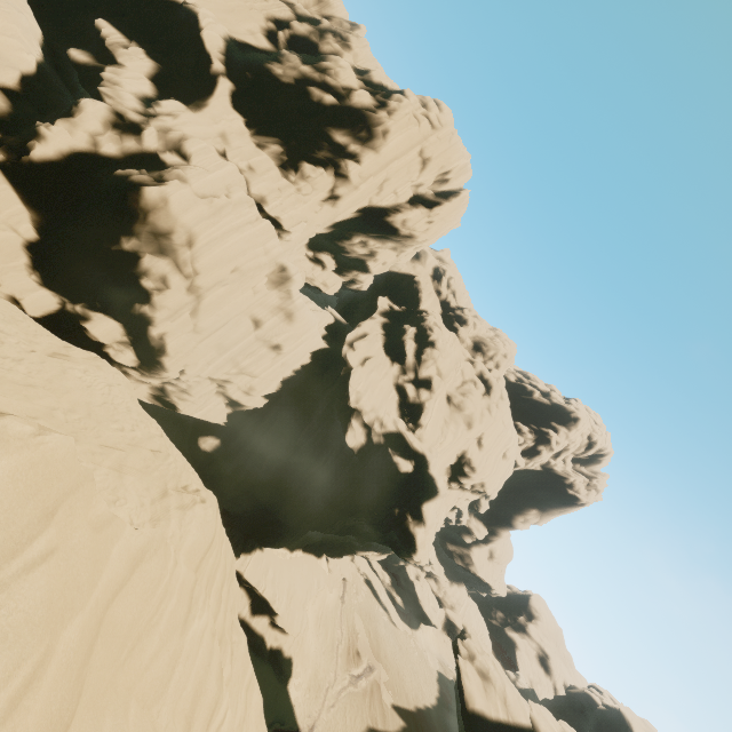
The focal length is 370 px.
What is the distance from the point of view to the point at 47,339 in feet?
48.1

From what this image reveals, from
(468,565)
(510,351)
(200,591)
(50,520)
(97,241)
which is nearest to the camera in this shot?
(50,520)

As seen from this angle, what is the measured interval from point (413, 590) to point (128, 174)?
66386mm

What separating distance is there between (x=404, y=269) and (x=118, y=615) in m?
53.9

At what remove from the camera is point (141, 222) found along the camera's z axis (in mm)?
22922

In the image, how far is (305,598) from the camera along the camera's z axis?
40062 millimetres

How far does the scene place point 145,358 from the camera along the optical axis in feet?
85.7

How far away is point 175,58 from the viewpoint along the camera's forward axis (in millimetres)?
28625

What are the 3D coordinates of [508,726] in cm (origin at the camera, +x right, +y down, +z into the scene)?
(981, 2486, 2522)

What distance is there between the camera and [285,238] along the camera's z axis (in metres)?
30.5

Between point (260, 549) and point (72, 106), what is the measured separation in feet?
124

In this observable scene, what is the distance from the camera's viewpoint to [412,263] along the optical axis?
189 feet

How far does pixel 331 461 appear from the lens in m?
33.9

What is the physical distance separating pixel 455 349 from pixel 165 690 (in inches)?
1777

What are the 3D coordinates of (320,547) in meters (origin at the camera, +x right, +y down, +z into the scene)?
(-5.93, 23.79, 48.03)

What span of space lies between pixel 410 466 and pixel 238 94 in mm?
32624

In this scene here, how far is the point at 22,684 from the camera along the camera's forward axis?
3.46 metres

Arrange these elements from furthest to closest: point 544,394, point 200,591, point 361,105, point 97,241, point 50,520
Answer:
point 544,394 → point 361,105 → point 97,241 → point 200,591 → point 50,520

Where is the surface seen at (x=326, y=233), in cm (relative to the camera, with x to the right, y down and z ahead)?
(-422, -1413, 3916)

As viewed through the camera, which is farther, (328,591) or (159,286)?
(328,591)

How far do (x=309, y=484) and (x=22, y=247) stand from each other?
2625 cm

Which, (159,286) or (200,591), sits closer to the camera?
(200,591)

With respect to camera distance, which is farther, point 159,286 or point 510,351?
point 510,351
